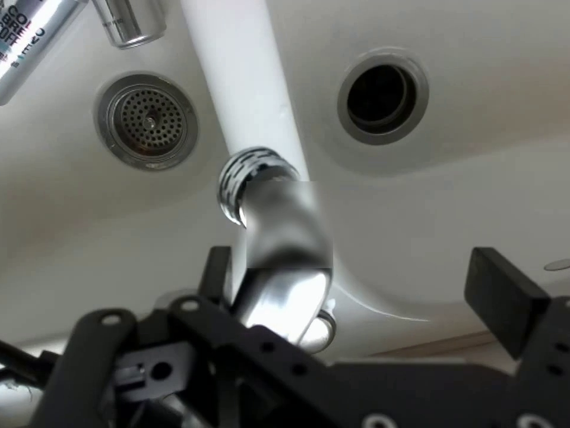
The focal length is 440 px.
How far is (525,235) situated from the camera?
451 mm

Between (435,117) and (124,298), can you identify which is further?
(435,117)

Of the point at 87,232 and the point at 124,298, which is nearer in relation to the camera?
the point at 124,298

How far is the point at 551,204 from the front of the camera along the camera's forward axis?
0.48m

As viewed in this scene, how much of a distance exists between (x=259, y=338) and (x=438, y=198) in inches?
19.24

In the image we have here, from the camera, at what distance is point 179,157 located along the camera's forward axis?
0.53m

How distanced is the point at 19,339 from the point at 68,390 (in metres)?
0.38

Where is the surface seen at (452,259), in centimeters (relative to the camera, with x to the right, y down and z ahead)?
(16.8, 4.6, 44.6)

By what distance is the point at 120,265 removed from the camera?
0.45m

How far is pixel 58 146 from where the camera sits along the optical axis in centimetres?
50.1

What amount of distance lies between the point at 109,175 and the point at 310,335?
317 millimetres

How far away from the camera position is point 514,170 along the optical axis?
552mm

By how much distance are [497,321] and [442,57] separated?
1.550ft

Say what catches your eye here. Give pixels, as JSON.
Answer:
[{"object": "spout", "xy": [283, 303]}]

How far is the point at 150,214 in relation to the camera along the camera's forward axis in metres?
0.54

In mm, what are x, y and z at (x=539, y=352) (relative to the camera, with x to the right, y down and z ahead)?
(52, 29, 92)

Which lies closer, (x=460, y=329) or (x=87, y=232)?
(x=460, y=329)

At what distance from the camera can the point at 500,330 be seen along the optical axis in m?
0.14
